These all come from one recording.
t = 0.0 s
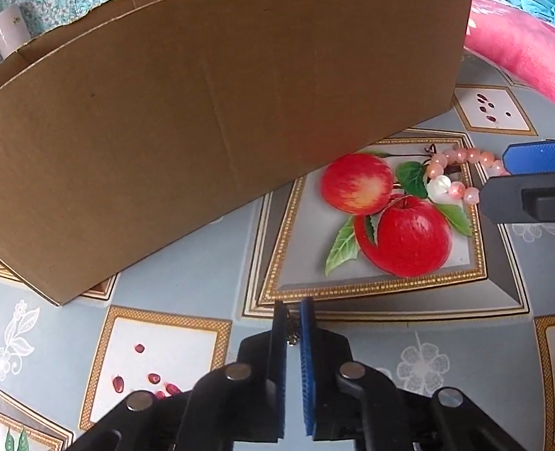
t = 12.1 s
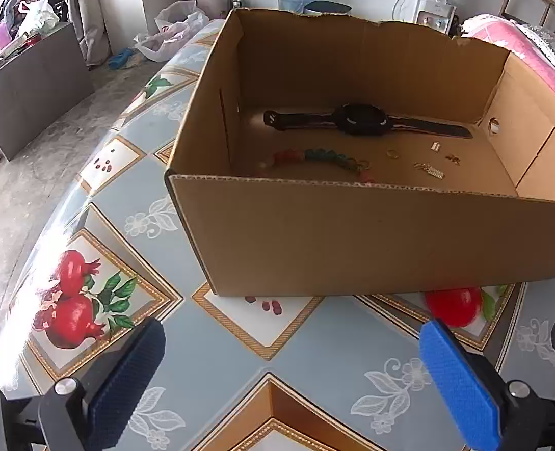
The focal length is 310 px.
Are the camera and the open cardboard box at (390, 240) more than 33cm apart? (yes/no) No.
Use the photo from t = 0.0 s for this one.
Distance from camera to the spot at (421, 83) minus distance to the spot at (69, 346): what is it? 3.1cm.
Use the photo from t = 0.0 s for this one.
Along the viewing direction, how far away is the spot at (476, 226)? 14.1cm.
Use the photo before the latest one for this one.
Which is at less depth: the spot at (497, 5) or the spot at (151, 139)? The spot at (151, 139).
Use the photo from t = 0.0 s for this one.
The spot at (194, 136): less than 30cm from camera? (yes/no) Yes.
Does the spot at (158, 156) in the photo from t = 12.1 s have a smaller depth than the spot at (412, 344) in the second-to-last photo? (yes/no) No.
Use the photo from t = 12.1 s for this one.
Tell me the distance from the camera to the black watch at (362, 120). 28.5cm.
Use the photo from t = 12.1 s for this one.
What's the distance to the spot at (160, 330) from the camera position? 9.9cm.
